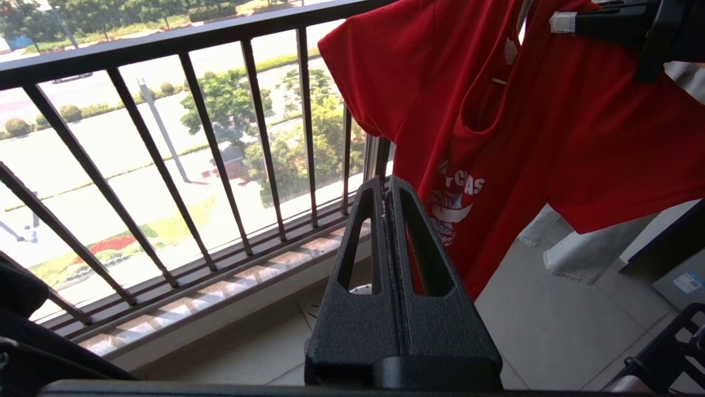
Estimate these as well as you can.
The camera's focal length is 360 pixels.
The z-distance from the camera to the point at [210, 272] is 125.7 cm.
